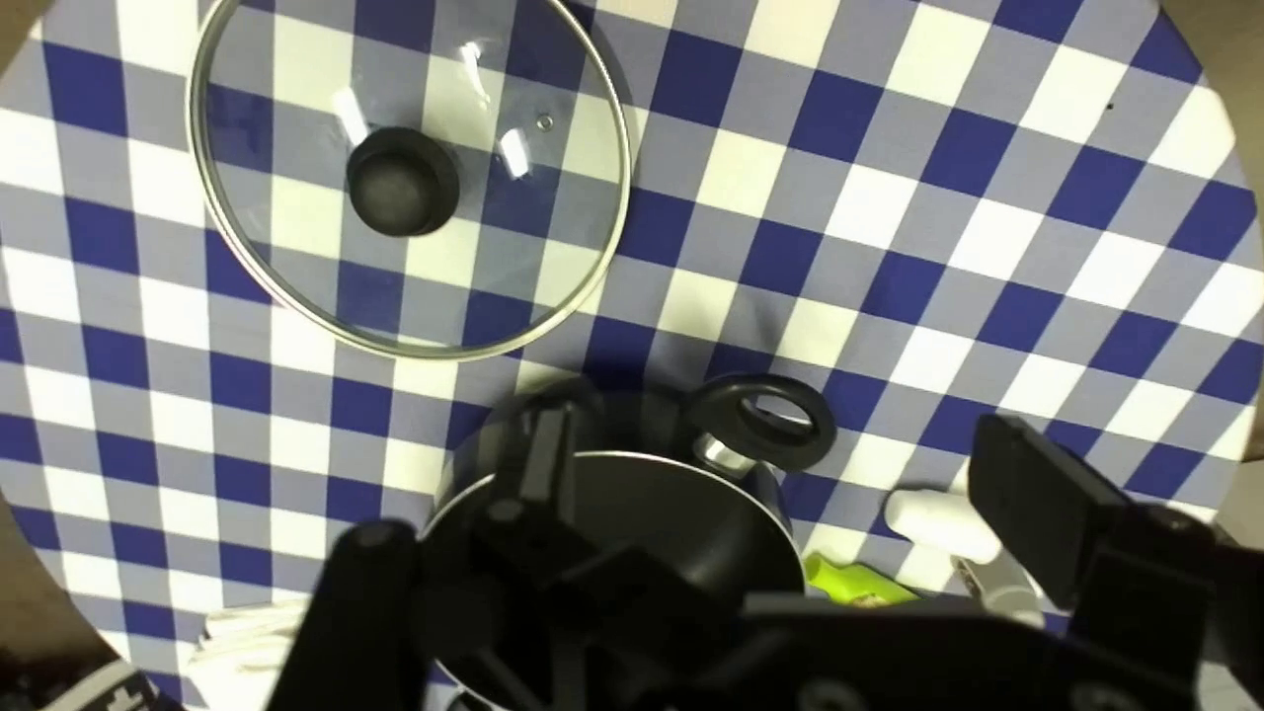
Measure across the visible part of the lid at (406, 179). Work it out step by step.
Actual span ≈ 24.2 cm
Edges: (202, 179), (629, 179)
Apparent span = 629 − 202 = 427 px
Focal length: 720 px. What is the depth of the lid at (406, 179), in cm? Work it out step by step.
Depth = focal length × actual span / apparent span = 720 × 24.2 / 427 = 40.8 cm
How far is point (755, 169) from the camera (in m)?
0.413
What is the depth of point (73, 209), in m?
0.426
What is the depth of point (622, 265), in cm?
44.2
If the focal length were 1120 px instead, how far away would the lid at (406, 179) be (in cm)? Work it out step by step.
Depth = focal length × actual span / apparent span = 1120 × 24.2 / 427 = 63.5 cm
